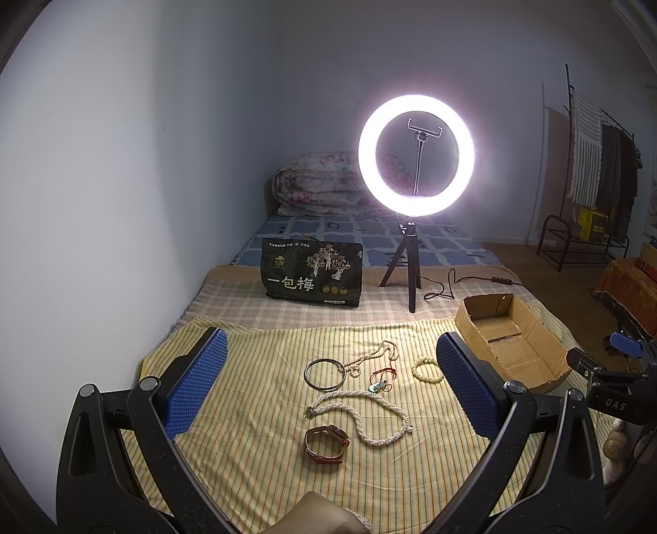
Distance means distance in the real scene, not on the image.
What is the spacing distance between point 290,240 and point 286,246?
16 mm

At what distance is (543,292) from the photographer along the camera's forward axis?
3.773 ft

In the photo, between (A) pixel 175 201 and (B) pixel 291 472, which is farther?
(A) pixel 175 201

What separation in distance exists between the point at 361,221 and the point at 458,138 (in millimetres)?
788

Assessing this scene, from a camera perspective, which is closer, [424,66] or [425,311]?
[425,311]

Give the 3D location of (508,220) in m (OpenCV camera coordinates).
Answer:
(1.562, -0.334, 1.783)

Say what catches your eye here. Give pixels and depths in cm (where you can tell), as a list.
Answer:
- red-cord pendant (379, 378)
- black printed bag (312, 277): 56.9 cm
- white pearl necklace (361, 415)
- yellow striped cloth (255, 370): 39.5 cm
- folded quilt (329, 185): 123.8 cm
- brown leather watch (327, 444): 27.9 cm

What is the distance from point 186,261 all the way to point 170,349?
0.768 feet

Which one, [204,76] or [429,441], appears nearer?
[429,441]

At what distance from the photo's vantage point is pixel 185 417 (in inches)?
2.57

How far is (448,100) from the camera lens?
1.414m

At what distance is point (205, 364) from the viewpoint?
0.087 meters

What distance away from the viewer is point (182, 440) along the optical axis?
9.93 inches

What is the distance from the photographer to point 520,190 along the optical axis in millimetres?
1656

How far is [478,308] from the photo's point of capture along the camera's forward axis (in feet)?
1.611

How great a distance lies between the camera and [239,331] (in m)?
0.483

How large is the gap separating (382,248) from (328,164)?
0.548 meters

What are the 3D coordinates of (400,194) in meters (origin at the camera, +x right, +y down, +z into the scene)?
(0.150, -0.134, 0.501)
